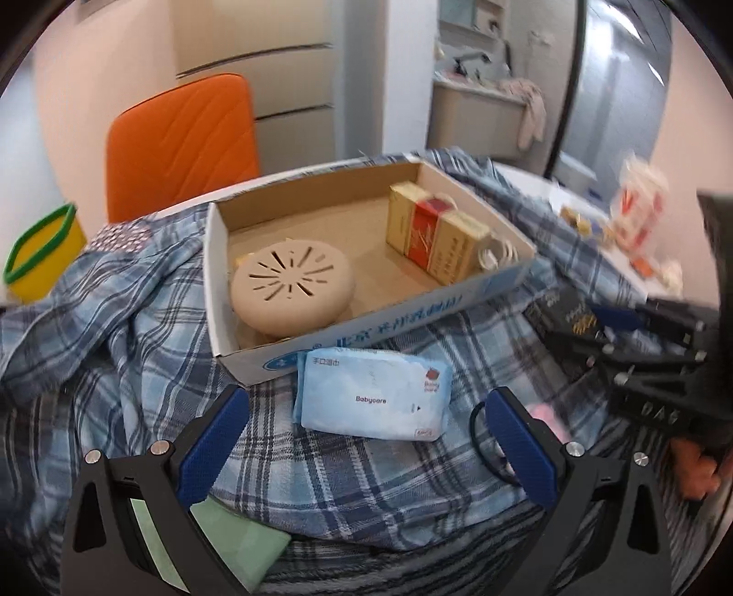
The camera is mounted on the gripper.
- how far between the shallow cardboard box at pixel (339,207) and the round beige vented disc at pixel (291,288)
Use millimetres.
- 159 mm
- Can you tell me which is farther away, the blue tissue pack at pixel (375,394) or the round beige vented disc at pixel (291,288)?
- The round beige vented disc
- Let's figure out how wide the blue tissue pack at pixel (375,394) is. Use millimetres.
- 45 mm
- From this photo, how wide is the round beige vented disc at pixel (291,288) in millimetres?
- 77 mm
